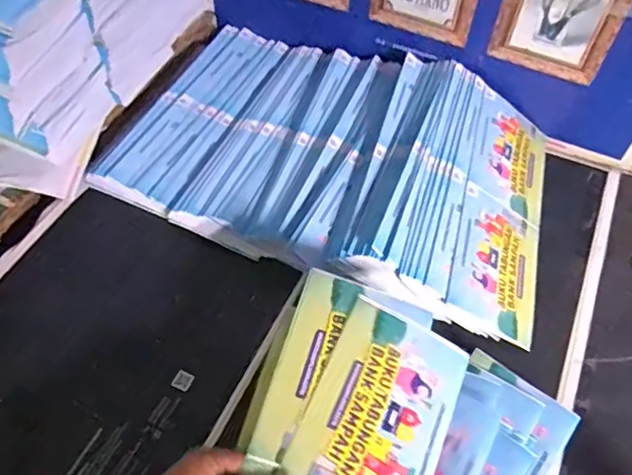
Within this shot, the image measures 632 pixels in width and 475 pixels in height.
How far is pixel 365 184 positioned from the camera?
599 millimetres

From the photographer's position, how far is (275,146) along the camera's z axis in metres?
0.67

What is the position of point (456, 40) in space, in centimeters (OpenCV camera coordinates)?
(16.6, -23.2, 68.0)

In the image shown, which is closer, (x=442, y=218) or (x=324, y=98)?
(x=442, y=218)

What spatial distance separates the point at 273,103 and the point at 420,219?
26.4 cm

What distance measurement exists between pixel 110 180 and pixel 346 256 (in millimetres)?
289

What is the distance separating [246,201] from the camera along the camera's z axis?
0.62 metres

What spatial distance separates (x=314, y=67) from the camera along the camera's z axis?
750 mm

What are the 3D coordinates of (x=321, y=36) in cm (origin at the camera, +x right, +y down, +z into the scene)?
(0.7, -26.3, 76.4)

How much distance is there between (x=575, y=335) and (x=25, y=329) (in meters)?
0.55

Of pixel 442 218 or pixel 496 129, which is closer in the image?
pixel 442 218

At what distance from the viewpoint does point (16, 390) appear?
1.796 ft

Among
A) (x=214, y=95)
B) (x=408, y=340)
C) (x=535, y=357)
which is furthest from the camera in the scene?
(x=214, y=95)

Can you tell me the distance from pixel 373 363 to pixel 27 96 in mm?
412

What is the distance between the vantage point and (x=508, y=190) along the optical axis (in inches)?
24.94

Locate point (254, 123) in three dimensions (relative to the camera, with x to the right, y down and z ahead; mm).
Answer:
(-72, -136, 694)

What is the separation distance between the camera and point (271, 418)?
0.41 meters

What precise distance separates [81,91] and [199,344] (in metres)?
0.30

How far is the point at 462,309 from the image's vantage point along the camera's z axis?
0.53 m

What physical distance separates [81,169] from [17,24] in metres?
0.17

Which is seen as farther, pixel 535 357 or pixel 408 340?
pixel 535 357

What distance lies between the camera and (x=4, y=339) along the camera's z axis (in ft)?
1.85

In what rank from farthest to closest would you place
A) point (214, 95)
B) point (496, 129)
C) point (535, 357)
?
point (214, 95) > point (496, 129) > point (535, 357)
